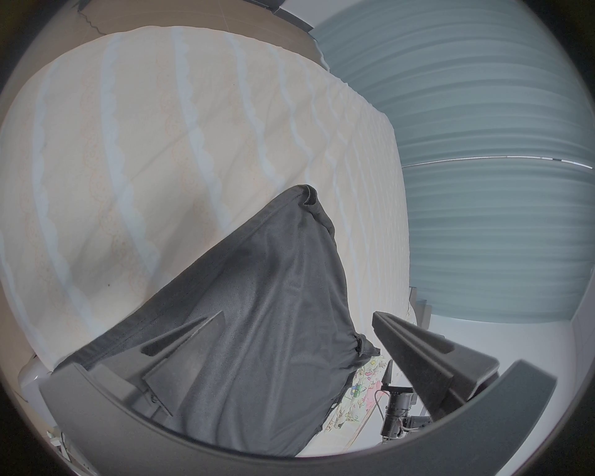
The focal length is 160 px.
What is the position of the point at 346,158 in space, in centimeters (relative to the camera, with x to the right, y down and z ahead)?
(10.9, -17.3, 32.3)

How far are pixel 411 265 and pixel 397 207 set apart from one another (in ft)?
3.71

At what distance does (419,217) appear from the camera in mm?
1220

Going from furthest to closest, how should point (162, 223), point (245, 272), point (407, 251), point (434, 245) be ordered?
point (434, 245) → point (407, 251) → point (245, 272) → point (162, 223)

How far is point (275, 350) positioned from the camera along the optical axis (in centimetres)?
18.5

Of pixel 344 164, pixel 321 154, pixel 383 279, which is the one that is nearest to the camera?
pixel 321 154

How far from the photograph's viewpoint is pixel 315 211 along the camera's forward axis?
0.740 feet

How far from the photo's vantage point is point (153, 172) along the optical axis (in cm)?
10.0

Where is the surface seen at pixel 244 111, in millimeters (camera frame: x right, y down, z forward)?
(-61, -149, 154)

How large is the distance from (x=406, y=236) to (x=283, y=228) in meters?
1.05

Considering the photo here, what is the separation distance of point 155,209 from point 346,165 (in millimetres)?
339

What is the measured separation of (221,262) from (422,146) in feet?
5.01

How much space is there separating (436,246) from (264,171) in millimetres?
1699

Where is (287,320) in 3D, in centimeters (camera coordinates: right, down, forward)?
(-1.2, 10.9, 19.9)

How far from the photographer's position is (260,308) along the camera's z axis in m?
0.17

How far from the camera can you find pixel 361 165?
38.2 centimetres

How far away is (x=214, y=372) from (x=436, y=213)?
1652 mm

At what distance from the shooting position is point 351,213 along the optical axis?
0.33m

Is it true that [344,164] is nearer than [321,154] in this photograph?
No

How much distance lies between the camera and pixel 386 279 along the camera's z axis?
0.58 m

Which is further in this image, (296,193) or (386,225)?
(386,225)

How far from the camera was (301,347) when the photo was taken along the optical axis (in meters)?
0.22

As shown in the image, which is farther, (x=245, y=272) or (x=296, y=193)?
(x=296, y=193)
